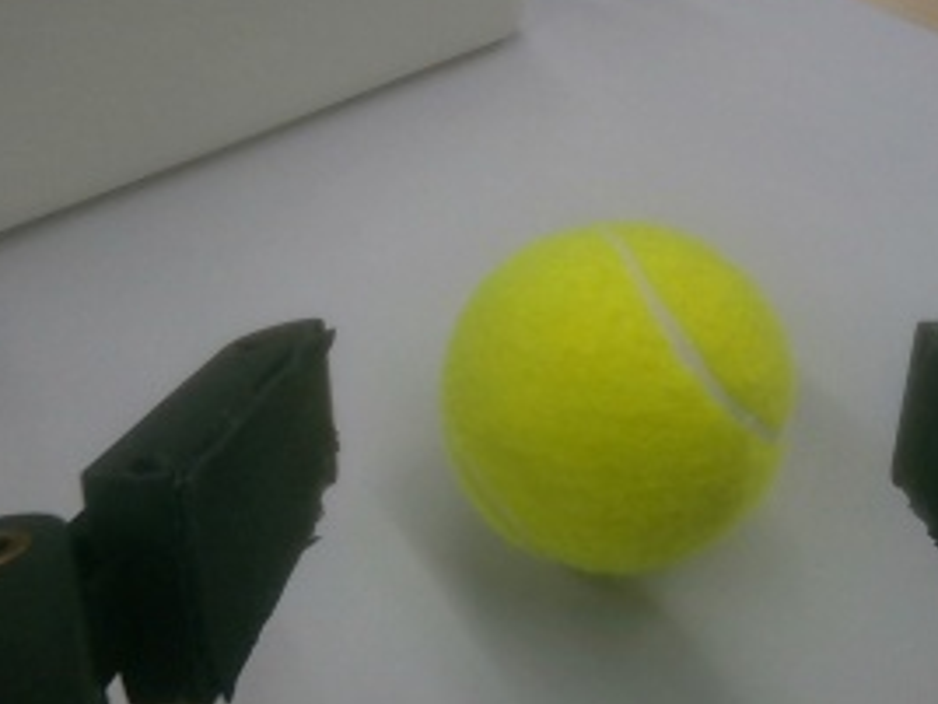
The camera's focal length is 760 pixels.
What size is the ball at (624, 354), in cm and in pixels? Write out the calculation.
Real span: about 6.2 cm
Edges: (578, 570), (652, 224)
Apparent span = sqrt((652 - 578)^2 + (570 - 224)^2) = 354 px
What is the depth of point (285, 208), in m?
0.24
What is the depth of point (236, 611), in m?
0.07
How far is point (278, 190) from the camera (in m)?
0.24
